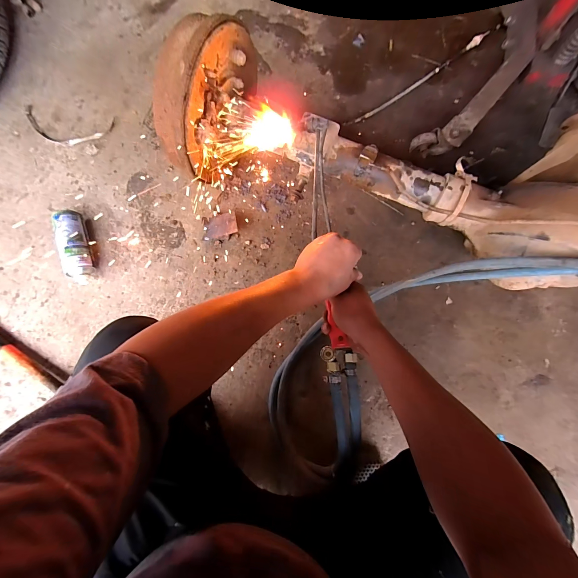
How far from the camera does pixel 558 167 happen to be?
52.8 centimetres

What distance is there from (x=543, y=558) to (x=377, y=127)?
2.820 feet

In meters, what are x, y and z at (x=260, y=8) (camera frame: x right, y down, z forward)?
(-0.084, -0.818, 0.814)

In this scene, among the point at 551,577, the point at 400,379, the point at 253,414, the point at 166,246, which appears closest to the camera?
the point at 551,577

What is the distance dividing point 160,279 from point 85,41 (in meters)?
0.727

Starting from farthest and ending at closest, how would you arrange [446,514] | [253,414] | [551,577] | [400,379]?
1. [253,414]
2. [400,379]
3. [446,514]
4. [551,577]

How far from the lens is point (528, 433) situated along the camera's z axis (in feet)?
2.143

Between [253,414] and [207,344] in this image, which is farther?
[253,414]

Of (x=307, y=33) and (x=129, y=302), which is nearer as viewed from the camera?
(x=129, y=302)

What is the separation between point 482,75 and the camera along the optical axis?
775mm

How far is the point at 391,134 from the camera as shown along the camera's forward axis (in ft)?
2.519

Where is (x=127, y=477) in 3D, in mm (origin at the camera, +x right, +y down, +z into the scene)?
(-133, 155, 230)

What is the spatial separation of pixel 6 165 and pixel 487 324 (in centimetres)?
132.7

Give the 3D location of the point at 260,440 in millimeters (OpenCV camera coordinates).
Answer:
(-67, 359, 662)

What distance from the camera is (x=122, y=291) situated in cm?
71.5

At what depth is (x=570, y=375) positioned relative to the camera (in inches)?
26.46

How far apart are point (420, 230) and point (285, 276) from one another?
51.6cm

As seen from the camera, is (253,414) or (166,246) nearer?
(253,414)

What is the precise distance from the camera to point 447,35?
79.4 centimetres

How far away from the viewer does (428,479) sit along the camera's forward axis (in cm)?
30.4

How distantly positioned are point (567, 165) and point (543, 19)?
1.757ft

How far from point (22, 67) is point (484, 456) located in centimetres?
132.2

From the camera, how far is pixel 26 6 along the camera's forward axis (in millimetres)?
794
